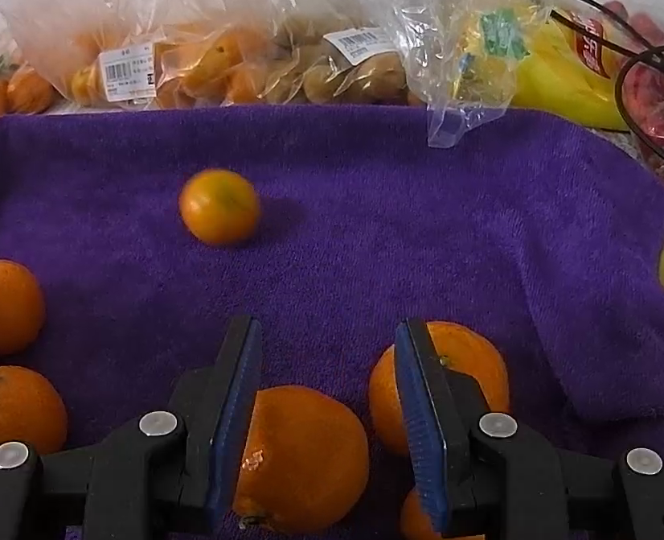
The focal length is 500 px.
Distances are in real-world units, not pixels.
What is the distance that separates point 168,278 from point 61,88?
8.78 inches

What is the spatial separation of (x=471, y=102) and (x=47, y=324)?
22.0 centimetres

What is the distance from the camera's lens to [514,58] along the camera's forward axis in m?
0.241

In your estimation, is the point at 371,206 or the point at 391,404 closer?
the point at 391,404

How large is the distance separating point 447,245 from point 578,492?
150 mm

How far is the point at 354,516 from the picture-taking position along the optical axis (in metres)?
0.139

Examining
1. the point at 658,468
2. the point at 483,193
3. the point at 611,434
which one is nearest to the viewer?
the point at 658,468

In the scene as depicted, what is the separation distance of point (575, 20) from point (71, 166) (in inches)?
13.21

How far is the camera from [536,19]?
0.234m

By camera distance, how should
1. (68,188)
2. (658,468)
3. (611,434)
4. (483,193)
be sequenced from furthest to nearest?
1. (68,188)
2. (483,193)
3. (611,434)
4. (658,468)

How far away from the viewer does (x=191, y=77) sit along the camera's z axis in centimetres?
28.0

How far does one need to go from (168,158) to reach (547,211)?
0.191 metres

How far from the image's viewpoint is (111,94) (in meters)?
0.310

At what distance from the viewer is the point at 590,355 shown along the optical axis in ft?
0.473

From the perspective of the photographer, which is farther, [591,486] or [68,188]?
[68,188]

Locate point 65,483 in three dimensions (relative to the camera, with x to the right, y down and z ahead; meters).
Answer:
(-0.043, 0.036, 0.067)

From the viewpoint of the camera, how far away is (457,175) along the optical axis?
0.743ft

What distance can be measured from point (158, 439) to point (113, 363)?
12.1 cm

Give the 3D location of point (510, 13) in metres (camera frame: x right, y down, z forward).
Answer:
(0.099, -0.137, 0.231)

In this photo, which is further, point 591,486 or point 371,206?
point 371,206

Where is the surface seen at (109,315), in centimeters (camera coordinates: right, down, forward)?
(-9.4, 2.1, 19.6)

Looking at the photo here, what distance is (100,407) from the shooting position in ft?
0.549

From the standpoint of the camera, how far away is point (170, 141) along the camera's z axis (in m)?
0.245
